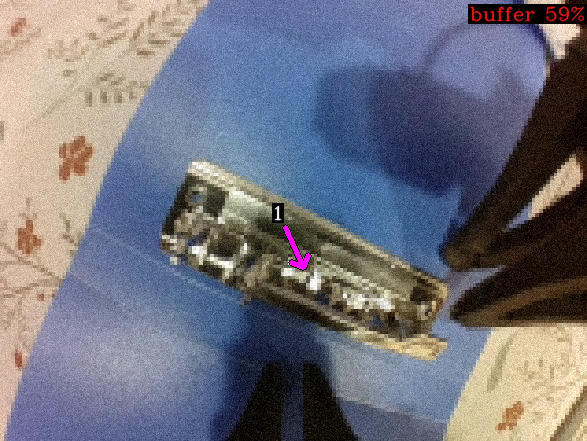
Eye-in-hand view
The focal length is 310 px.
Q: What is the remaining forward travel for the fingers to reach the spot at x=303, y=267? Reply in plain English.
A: The forward offset of the spot at x=303, y=267 from the gripper's fingertips along the approach axis is 1.7 cm.
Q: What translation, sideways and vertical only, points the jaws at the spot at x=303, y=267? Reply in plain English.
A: The planar move that aligns the end effector with the spot at x=303, y=267 is 0.4 cm to the right and 3.3 cm up.
